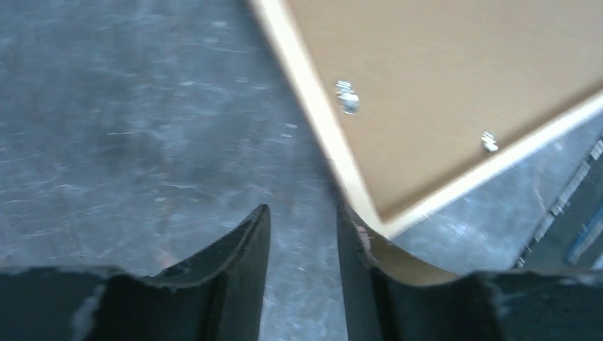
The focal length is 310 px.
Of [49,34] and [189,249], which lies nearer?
[49,34]

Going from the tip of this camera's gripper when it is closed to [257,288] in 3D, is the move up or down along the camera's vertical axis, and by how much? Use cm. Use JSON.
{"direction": "down", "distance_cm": 2.2}

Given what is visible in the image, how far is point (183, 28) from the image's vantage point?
17.6 centimetres

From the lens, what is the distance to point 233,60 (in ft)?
0.62

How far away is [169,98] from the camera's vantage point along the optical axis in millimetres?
187

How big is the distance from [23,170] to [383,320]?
8.59 inches

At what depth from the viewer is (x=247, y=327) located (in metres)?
0.09

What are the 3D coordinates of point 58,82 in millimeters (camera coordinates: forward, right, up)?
(169, -137, 50)

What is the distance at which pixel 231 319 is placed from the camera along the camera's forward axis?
0.07 m

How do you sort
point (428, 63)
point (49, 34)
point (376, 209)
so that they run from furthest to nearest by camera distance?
point (376, 209) > point (428, 63) > point (49, 34)

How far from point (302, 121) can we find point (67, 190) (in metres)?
0.15

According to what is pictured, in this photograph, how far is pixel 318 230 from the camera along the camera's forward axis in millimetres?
249

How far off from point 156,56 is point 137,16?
22 mm

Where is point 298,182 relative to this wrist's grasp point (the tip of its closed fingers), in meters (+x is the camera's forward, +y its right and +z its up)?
(0.080, -0.004, 0.010)

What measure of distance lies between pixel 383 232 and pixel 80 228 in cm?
21.8

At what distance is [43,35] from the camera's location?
0.16m

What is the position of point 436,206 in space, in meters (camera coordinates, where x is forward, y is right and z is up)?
(0.252, 0.107, -0.029)

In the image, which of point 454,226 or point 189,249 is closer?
point 189,249

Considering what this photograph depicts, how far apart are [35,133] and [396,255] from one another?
0.21 meters

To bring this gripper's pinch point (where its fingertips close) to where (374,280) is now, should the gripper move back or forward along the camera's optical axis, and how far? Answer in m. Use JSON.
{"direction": "back", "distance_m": 0.081}

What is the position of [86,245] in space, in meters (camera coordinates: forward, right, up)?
(0.203, -0.146, -0.049)

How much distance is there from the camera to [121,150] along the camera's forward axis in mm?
189

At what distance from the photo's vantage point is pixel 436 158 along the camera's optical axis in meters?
0.25

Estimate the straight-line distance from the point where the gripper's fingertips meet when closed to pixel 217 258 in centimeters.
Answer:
7.1

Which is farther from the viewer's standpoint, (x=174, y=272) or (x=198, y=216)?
(x=198, y=216)

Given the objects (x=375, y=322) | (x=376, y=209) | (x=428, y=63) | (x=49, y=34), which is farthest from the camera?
(x=376, y=209)

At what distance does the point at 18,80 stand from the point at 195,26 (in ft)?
0.32
